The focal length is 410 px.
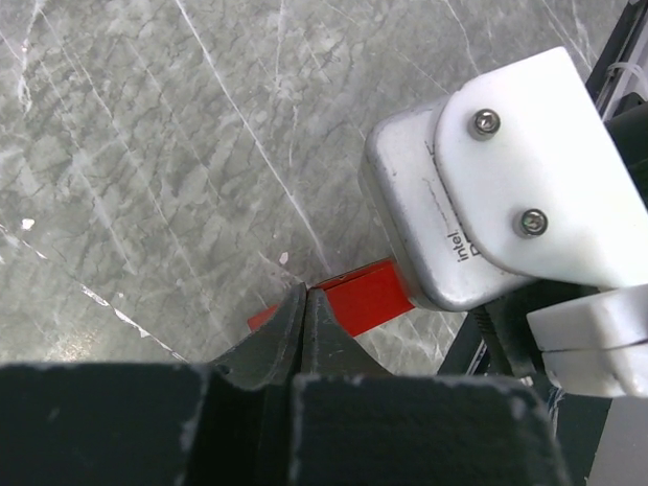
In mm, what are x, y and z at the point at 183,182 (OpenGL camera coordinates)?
(-87, 37, -252)

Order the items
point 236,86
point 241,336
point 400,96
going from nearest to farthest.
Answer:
point 241,336 → point 236,86 → point 400,96

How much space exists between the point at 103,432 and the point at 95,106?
263 millimetres

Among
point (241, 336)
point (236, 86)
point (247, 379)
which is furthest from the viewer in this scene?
point (236, 86)

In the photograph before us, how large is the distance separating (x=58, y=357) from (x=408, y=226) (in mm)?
213

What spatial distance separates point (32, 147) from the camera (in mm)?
228

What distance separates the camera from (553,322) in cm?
6.4

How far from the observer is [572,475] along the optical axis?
0.298 m

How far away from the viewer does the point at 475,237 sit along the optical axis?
2.95 inches

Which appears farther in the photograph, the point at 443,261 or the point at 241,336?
the point at 241,336

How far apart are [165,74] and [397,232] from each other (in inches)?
9.48

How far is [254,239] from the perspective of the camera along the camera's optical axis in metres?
0.260

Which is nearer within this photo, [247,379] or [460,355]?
[247,379]

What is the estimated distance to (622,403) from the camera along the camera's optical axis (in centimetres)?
33.1

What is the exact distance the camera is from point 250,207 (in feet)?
0.864

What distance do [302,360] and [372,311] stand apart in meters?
0.095

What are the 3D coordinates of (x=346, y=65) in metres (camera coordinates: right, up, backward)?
(0.017, 0.136, -0.314)

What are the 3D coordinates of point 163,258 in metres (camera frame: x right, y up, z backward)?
(-0.094, -0.009, -0.239)

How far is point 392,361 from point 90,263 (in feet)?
0.638

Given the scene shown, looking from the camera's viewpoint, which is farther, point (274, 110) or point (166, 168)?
point (274, 110)

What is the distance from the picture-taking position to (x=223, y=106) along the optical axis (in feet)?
0.893

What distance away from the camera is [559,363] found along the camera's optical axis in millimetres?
64

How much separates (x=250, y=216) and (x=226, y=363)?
18.9cm
